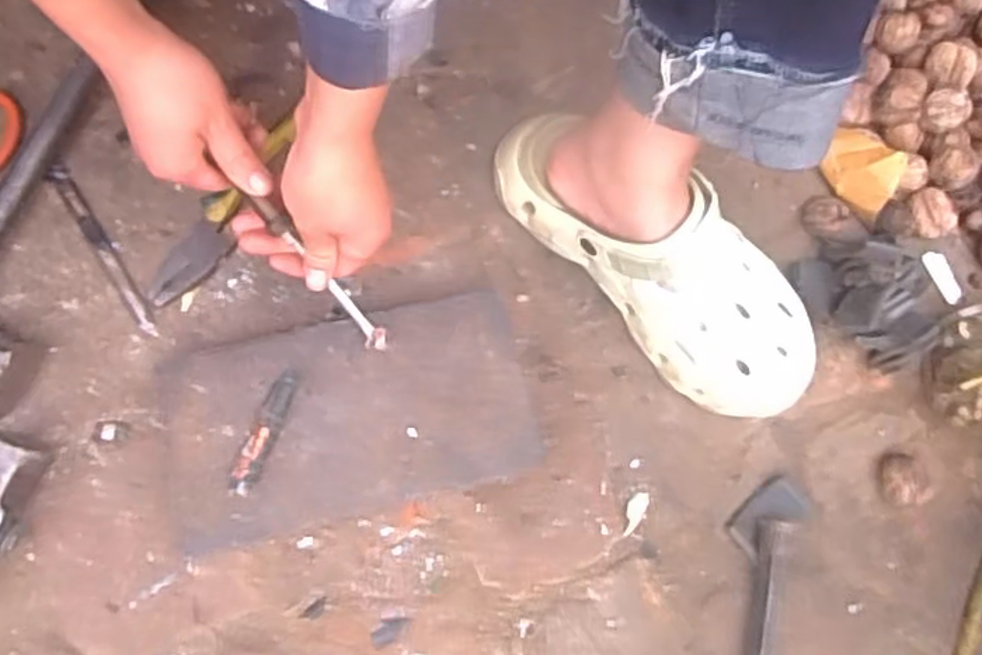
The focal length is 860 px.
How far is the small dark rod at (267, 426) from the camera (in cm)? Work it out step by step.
Opposite edges: (290, 372), (236, 494)
Actual size ≈ 7.8 cm
Size in the image = √((290 − 236)² + (494 − 372)²) = 133 px
Depth = focal length × actual size ÷ size in the image = 860 × 7.8 ÷ 133 = 50.4 cm
